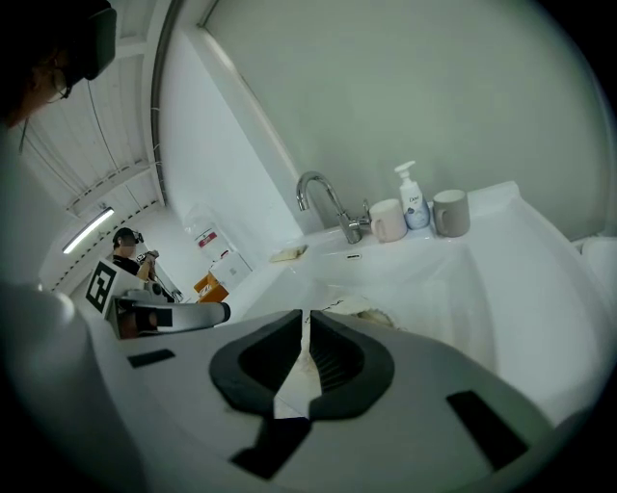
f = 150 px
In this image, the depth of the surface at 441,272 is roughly 28.6 centimeters.
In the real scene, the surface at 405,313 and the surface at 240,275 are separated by 141.5 centimeters, point to point.
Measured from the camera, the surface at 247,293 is 55.2 centimeters away.
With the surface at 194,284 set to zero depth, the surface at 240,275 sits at -158.3 centimeters.
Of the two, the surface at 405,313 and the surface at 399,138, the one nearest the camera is the surface at 405,313.
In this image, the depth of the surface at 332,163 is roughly 56.3 centimeters.
